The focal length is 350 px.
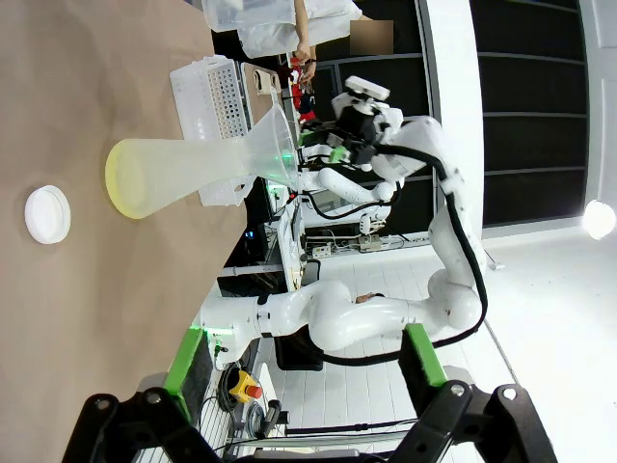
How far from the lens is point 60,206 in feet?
0.896

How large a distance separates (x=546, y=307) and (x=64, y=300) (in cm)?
416.0

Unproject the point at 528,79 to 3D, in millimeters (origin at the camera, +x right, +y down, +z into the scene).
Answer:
(2943, -2100, 3651)

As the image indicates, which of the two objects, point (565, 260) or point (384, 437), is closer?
point (384, 437)

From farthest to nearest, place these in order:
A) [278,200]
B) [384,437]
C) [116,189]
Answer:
1. [278,200]
2. [384,437]
3. [116,189]

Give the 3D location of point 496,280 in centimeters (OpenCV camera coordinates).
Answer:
(229.7, 52.0, 379.1)

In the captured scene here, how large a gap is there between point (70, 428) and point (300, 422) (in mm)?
2694

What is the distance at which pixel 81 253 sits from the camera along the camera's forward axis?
0.309 metres

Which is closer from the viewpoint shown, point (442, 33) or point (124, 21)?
point (124, 21)

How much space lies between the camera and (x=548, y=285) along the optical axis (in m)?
3.499

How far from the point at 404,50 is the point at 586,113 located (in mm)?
3070

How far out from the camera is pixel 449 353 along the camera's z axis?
2.986 metres

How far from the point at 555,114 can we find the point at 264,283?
458.0 cm

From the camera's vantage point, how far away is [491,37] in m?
3.430

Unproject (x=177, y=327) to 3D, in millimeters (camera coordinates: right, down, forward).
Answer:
(-200, 139, 502)

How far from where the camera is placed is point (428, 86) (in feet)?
12.675

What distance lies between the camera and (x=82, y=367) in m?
0.280

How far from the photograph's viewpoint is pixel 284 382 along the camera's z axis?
2.987 meters

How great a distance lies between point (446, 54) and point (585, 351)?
3601 mm

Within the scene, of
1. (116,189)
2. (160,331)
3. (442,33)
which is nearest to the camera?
(116,189)

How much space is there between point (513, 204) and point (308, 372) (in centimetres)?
377.9

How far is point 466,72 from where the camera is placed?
360.4 centimetres
